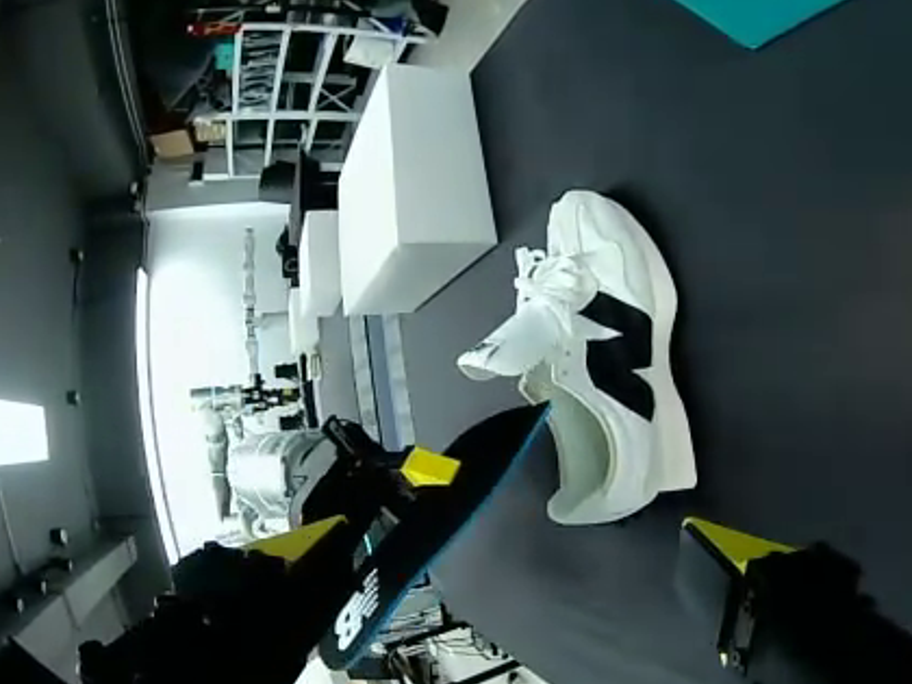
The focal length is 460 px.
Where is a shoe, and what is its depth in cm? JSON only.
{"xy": [583, 342], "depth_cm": 33.8}
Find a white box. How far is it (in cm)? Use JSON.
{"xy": [413, 185], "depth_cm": 53.8}
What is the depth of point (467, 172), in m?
0.589
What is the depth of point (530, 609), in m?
0.619
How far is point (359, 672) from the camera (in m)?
1.752
